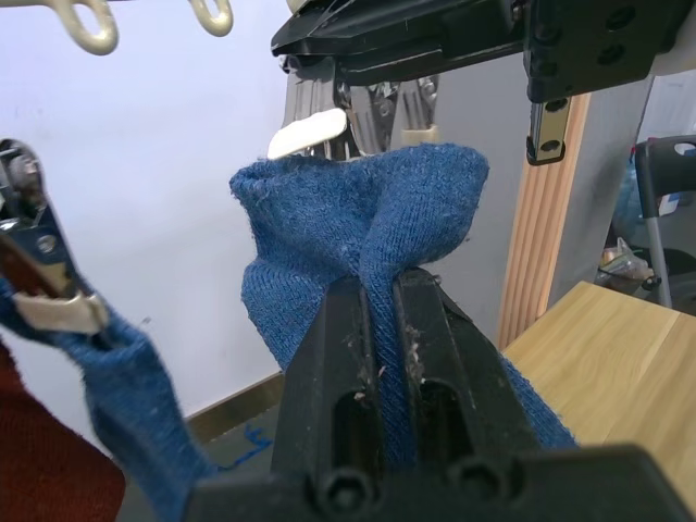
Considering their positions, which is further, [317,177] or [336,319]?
[317,177]

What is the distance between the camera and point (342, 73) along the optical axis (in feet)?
0.41

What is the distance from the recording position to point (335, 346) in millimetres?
72

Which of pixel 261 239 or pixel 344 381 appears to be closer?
pixel 344 381

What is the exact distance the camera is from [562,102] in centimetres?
12.9

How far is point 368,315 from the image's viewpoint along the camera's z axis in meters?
0.08

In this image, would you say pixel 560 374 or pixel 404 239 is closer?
pixel 404 239

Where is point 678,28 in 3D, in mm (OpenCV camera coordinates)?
(84, -59, 109)

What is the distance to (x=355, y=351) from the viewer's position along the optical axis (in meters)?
0.07

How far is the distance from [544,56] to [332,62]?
57mm

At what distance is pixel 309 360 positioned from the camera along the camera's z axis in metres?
0.07

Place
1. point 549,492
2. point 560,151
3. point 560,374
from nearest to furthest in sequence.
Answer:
point 549,492 → point 560,151 → point 560,374

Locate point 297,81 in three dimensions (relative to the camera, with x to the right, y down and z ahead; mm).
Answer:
(-17, -55, 132)

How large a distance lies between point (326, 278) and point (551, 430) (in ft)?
0.20

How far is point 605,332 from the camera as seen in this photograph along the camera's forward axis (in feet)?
1.35

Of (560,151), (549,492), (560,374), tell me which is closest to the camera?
(549,492)

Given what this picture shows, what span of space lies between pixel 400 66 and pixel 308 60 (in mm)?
28

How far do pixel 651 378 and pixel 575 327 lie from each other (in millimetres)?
81

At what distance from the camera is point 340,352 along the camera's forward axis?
0.07 meters

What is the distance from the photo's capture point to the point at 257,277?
0.396ft

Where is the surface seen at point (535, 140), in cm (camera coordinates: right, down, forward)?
(6.5, -4.2, 15.2)

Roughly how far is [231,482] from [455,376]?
0.113 feet

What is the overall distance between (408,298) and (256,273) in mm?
54
